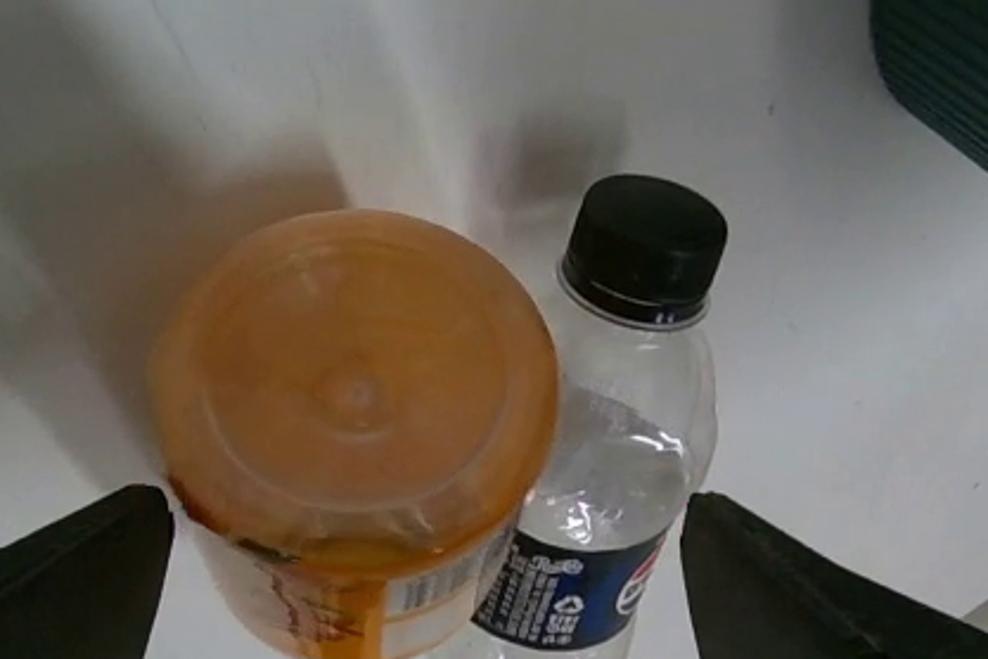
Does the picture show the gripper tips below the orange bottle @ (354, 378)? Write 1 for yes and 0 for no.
1

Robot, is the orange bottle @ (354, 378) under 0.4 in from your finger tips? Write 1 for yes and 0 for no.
0

